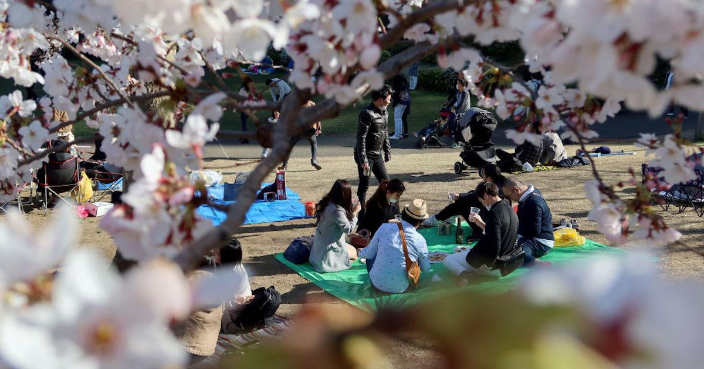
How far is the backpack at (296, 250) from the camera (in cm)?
635.2
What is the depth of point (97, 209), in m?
8.12
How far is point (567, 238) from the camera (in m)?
6.60
